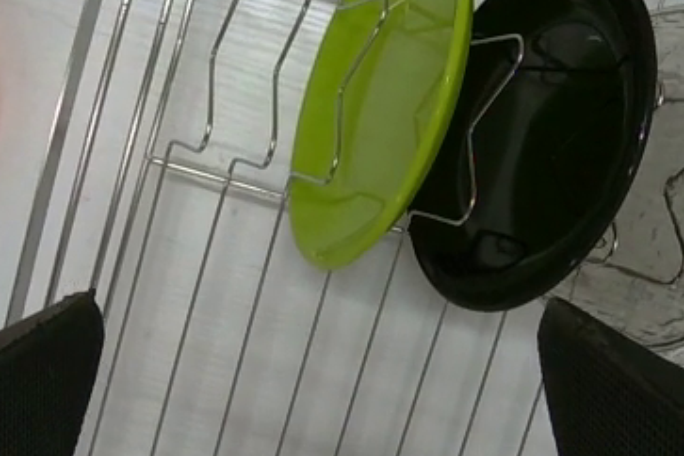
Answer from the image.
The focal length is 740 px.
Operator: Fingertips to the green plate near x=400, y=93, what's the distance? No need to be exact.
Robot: The gap between the jaw tips and the green plate near x=400, y=93 is about 6 inches.
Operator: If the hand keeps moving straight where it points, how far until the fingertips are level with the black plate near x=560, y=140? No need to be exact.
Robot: The axial distance from the jaws to the black plate near x=560, y=140 is 5 inches.
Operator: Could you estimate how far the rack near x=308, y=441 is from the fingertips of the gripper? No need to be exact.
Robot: The straight-line distance between the gripper tips and the rack is 11 inches.
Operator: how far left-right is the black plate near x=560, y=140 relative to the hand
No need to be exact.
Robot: The left/right gap between the gripper fingers and the black plate near x=560, y=140 measures 3 inches to the right.
